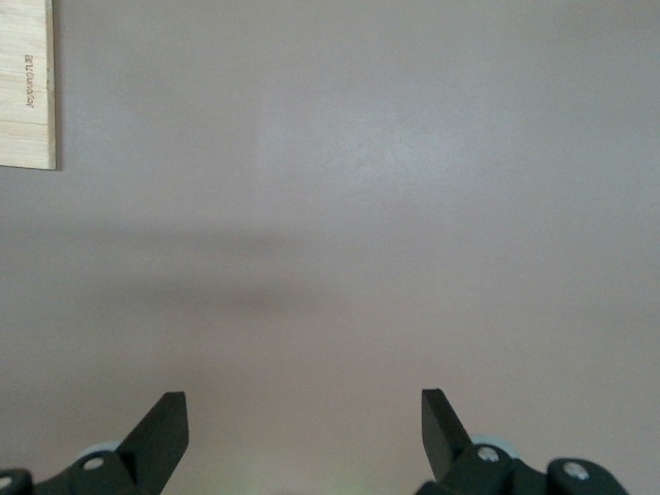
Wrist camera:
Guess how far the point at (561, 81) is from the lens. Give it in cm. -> It's 59.2 cm away.
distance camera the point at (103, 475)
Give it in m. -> Roughly 0.099 m.
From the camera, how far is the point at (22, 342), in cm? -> Somewhere near 63.6 cm.
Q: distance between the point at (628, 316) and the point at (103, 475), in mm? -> I'd say 786 mm.
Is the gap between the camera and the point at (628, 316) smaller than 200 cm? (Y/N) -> Y
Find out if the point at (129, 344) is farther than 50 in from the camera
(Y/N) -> N
